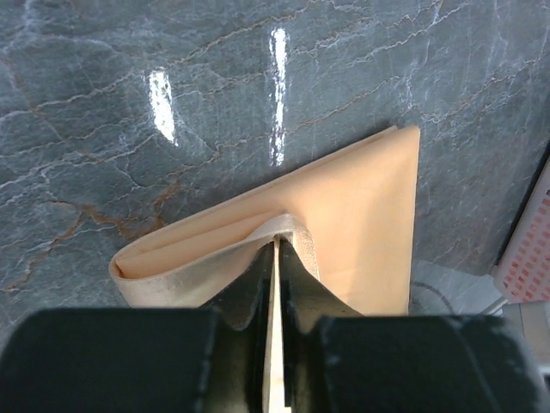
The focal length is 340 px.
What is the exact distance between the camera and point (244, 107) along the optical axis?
136 mm

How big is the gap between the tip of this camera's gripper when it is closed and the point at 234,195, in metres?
0.03

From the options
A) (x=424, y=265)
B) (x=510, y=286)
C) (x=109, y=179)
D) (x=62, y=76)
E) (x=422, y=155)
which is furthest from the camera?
(x=510, y=286)

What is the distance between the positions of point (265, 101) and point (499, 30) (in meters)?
0.17

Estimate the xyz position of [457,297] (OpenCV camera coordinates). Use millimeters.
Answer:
(211, 106, 396)

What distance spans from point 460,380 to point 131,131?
0.12m

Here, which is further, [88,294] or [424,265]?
[424,265]

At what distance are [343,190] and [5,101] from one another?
0.14m

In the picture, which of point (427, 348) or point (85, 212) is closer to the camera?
point (427, 348)

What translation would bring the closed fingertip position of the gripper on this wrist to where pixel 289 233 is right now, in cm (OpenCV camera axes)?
(0.6, -0.7, 0.5)

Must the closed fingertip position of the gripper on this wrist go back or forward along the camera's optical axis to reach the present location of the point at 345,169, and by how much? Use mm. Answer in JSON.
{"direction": "forward", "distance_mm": 25}

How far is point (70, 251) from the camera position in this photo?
4.83 inches

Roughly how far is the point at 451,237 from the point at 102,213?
0.950 feet

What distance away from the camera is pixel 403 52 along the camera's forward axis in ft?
0.56

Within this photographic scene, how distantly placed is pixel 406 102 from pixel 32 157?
0.18m

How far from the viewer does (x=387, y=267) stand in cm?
24.2

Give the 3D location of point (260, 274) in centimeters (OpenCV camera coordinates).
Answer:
(-0.6, 2.1, 10.6)

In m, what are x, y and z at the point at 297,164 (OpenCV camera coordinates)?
(0.009, -0.021, 0.165)

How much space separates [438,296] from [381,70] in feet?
0.91

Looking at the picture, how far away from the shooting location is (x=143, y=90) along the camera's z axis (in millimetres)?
113

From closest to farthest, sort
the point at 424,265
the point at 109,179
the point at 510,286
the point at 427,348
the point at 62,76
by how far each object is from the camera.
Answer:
the point at 427,348 < the point at 62,76 < the point at 109,179 < the point at 424,265 < the point at 510,286

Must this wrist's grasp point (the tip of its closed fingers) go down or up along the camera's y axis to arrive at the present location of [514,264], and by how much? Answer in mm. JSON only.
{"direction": "down", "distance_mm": 47}

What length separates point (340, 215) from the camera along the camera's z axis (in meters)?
0.19

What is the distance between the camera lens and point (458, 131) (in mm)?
233

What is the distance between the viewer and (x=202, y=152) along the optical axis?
135mm

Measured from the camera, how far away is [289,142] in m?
0.16

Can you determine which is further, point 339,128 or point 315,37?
point 339,128
